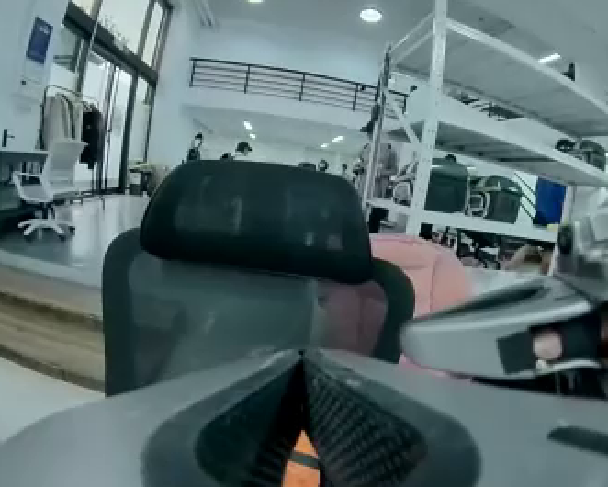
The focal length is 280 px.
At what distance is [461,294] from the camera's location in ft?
3.774

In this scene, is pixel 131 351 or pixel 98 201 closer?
pixel 131 351

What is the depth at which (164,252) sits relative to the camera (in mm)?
409

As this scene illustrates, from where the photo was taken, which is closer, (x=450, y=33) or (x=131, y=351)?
(x=131, y=351)

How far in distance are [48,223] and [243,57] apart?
608.1 cm

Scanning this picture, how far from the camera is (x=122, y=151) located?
4625mm

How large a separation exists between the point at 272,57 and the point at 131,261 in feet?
23.897

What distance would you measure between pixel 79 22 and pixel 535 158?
5201 millimetres

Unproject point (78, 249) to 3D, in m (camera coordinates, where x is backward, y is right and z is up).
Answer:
(-1.958, -1.910, -0.088)

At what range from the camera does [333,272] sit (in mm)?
430

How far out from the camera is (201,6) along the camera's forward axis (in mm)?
5038

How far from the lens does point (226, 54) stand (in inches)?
234.29

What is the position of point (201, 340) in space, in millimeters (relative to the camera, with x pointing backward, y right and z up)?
(-436, -169, -164)

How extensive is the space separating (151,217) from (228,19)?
8159mm

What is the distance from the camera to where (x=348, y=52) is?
234.45 inches

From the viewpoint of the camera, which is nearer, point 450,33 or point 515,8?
point 450,33

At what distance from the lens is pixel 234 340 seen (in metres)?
0.445

